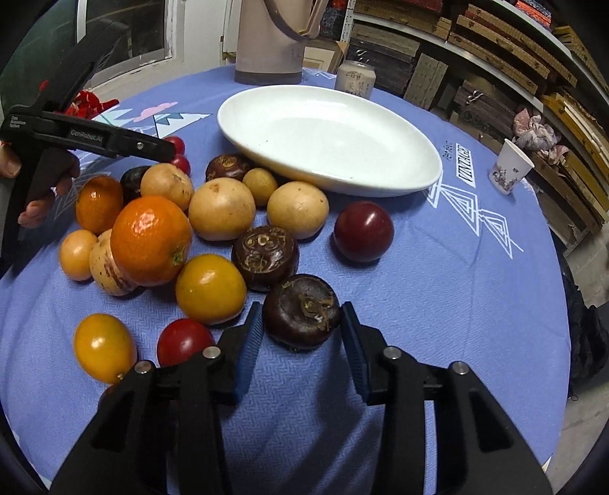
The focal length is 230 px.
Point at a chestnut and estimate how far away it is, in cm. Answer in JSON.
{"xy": [300, 310], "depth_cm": 11.1}
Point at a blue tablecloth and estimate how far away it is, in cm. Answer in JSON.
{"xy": [437, 274], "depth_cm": 16.3}
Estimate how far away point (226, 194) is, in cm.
13.4
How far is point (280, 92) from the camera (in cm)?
28.2
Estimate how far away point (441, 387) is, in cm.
6.0
